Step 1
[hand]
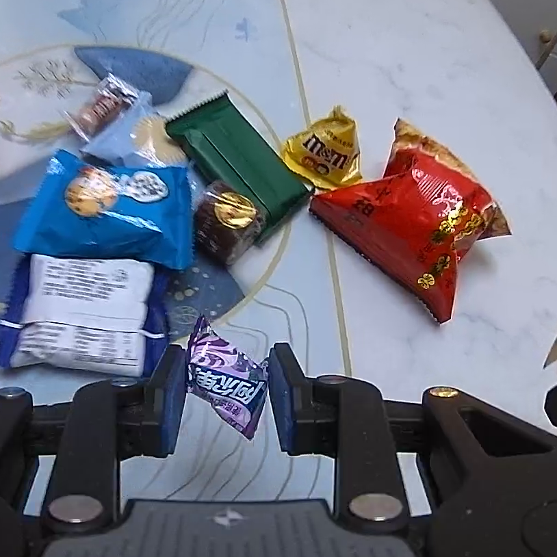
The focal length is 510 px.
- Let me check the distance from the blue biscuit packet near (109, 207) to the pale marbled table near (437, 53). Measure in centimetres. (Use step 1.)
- 38.4 centimeters
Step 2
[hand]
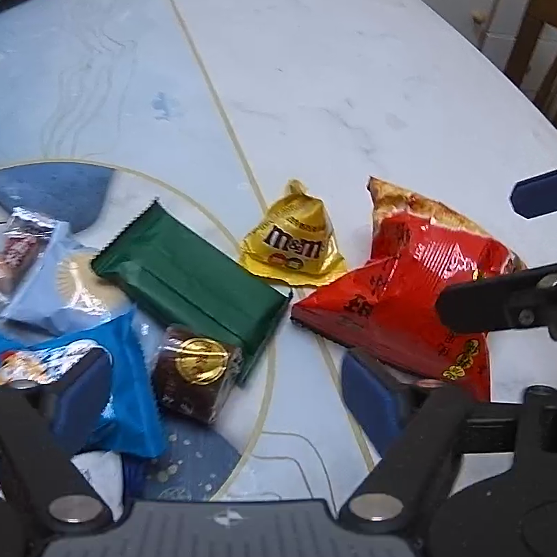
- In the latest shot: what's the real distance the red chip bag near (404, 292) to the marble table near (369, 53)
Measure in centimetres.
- 31.7 centimeters
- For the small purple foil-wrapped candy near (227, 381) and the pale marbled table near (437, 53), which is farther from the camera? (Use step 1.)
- the pale marbled table
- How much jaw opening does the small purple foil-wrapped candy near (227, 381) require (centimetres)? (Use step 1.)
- 1.7 centimeters
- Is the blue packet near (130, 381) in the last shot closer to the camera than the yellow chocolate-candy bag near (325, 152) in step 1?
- yes
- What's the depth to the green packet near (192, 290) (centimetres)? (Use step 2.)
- 23.6 centimeters
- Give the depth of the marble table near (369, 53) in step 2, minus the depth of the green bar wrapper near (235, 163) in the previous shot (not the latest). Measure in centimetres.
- 15.3 centimeters
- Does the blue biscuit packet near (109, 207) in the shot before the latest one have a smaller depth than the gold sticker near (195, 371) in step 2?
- no
